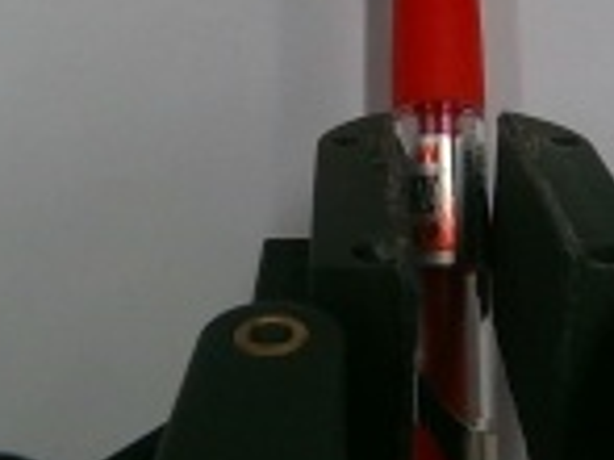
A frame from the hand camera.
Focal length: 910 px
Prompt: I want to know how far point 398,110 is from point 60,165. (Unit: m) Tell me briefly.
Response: A string stretched from point 398,110 to point 60,165 would measure 0.052 meters.

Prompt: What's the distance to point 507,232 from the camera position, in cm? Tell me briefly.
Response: Looking through the camera, point 507,232 is about 8.9 centimeters away.

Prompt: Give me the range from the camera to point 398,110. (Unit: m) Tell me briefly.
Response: The estimated depth of point 398,110 from the camera is 0.094 meters.

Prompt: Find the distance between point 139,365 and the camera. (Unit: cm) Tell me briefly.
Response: Point 139,365 sits 11.8 centimeters from the camera.

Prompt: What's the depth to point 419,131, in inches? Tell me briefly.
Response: Point 419,131 has a depth from the camera of 3.6 inches.

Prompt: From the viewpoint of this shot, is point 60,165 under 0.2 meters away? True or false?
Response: True

